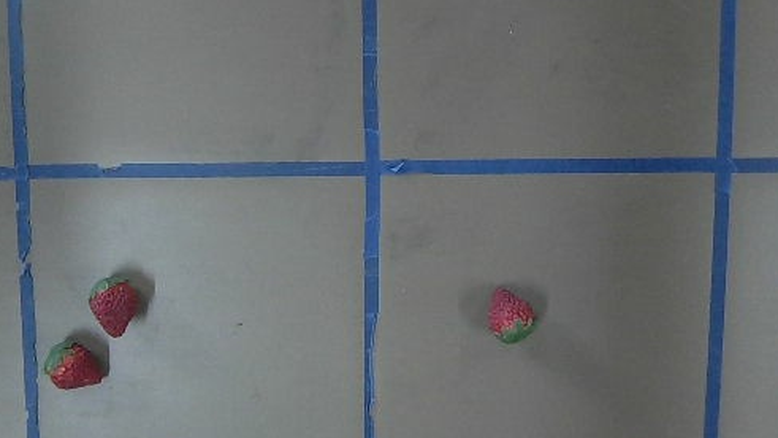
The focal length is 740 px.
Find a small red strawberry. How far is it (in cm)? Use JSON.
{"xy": [113, 297], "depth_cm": 48.9}
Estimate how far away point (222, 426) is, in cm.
52.4
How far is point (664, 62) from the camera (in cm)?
48.7
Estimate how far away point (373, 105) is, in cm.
49.6
